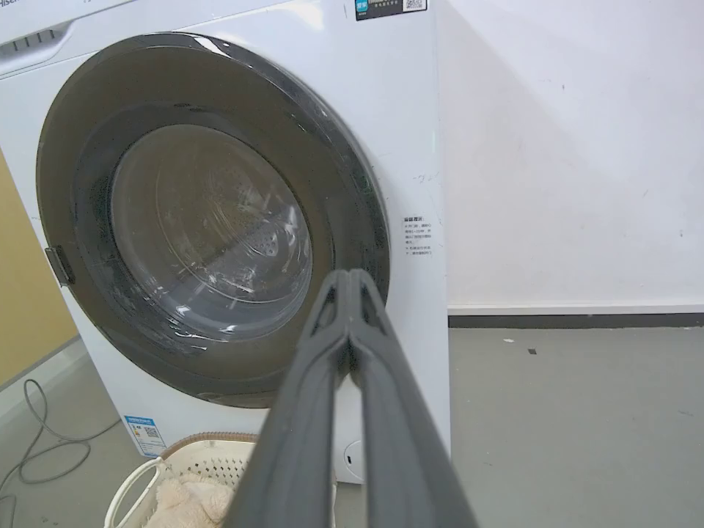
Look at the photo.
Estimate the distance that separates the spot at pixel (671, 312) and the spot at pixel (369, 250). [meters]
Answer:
about 0.949 m
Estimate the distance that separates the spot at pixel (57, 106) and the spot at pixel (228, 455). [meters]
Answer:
about 0.568 m
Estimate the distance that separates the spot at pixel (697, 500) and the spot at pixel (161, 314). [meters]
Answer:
about 0.894 m
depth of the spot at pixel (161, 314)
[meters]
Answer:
about 0.554 m
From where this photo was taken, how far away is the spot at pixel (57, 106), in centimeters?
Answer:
about 40.2 cm
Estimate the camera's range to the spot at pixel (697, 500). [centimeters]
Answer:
about 54.5 cm
